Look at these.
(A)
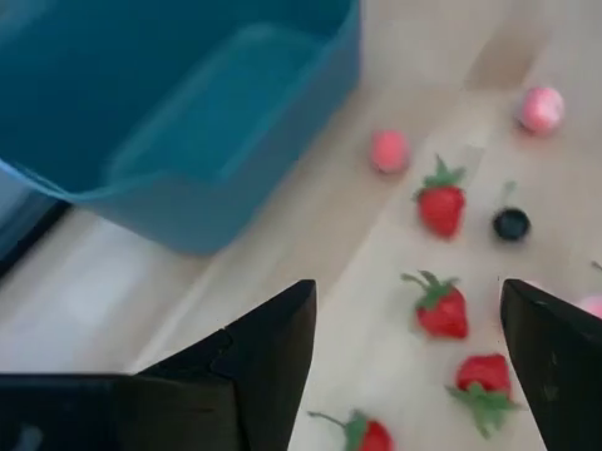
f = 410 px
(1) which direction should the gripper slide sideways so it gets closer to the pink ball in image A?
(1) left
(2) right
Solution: (2) right
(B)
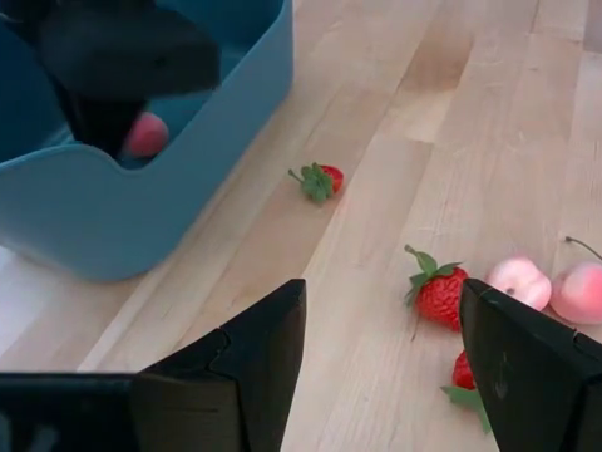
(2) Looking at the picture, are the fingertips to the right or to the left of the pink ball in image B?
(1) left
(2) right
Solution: (1) left
